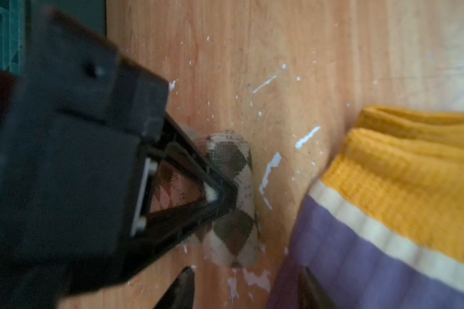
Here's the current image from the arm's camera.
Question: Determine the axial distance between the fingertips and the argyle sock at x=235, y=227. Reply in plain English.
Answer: Counting only the direction the gripper points, the argyle sock at x=235, y=227 is ahead of the jaw tips by 3.8 centimeters.

